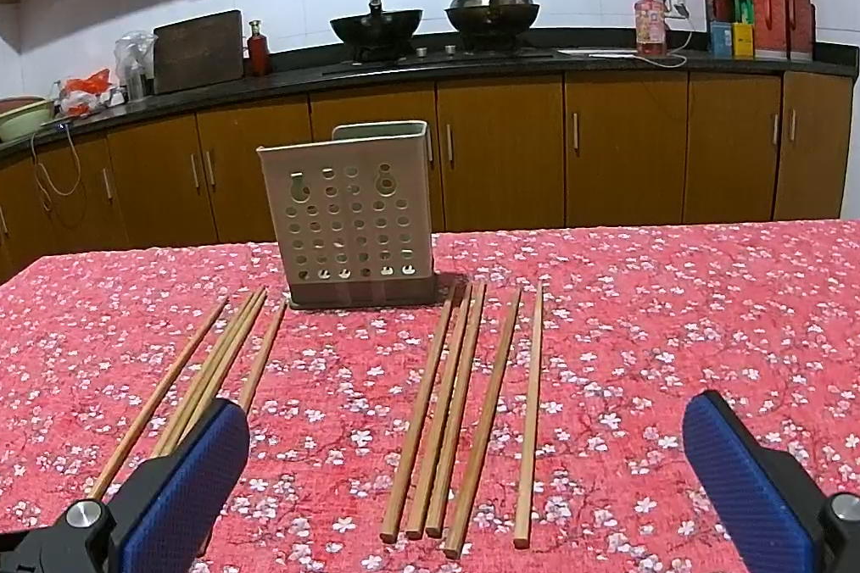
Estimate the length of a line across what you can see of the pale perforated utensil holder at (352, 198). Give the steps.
Physical size ≈ 12.9 cm
Edge pixels: (272, 220), (429, 211)
Apparent size = sqrt((429 - 272)^2 + (220 - 211)^2) = 157 px
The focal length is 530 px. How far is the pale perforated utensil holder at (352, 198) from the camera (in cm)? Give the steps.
Distance = focal length * physical size / apparent size = 530 * 12.9 / 157 = 43.5 cm
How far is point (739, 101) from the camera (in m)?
1.51
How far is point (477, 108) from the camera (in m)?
1.49
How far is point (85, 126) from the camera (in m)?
1.41
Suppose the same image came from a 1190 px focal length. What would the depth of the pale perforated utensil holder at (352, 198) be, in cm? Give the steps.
Distance = focal length * physical size / apparent size = 1190 * 12.9 / 157 = 97.8 cm
